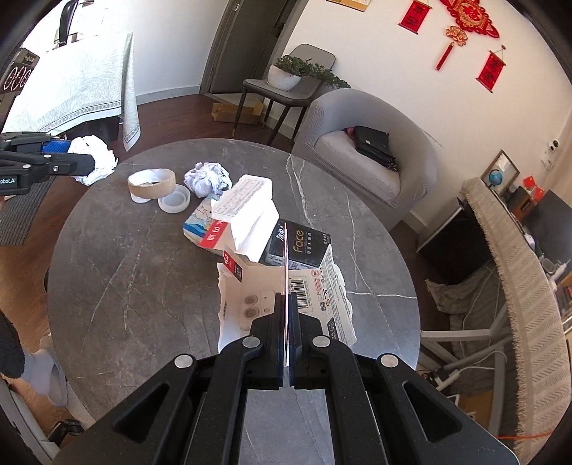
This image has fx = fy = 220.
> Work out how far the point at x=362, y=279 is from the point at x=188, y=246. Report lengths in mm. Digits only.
214
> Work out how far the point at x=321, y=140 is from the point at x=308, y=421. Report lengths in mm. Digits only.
1087
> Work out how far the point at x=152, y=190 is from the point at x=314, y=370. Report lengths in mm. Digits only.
231
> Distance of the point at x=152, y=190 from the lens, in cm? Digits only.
21
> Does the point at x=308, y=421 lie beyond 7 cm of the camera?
yep
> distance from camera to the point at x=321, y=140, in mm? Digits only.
995
